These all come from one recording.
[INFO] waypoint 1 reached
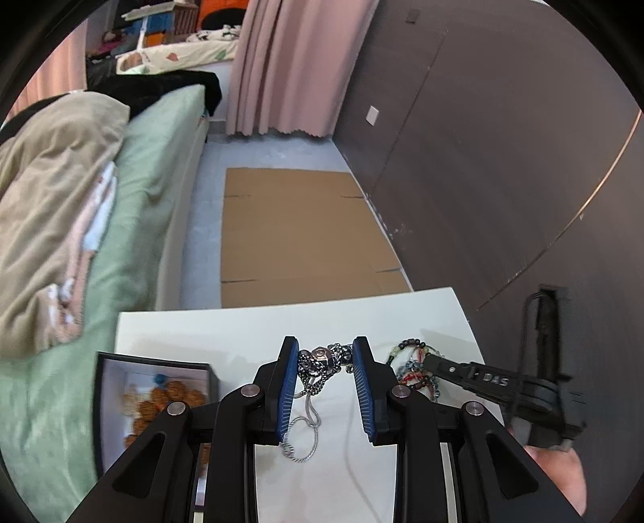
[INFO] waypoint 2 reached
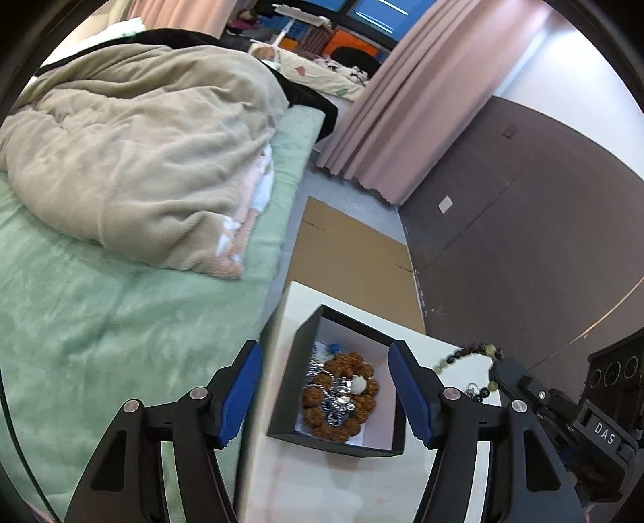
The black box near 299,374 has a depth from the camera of 179 millimetres.
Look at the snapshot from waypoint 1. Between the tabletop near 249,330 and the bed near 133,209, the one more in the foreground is the tabletop.
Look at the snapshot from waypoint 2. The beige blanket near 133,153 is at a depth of 189 millimetres.
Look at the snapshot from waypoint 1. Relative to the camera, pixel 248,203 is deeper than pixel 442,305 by 666 millimetres.
